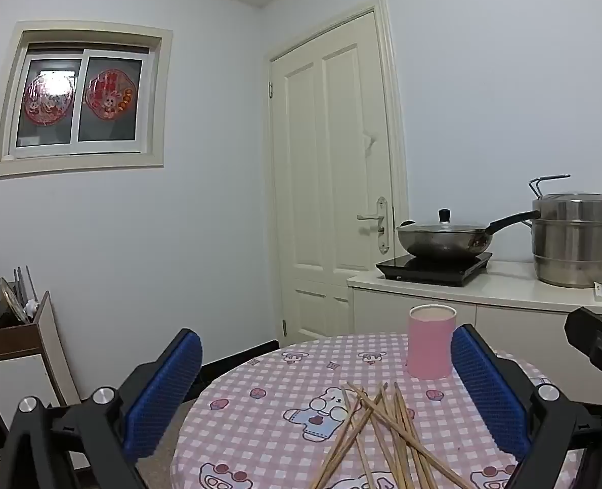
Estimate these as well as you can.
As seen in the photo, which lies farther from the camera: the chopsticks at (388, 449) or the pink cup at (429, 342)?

pink cup

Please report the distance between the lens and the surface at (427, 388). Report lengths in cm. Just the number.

41.6

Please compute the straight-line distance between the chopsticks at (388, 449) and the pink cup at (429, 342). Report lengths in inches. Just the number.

7.5

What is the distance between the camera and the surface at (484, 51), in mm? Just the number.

896

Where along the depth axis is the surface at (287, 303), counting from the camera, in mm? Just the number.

1933

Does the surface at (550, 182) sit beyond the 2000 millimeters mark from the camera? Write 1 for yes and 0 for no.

0

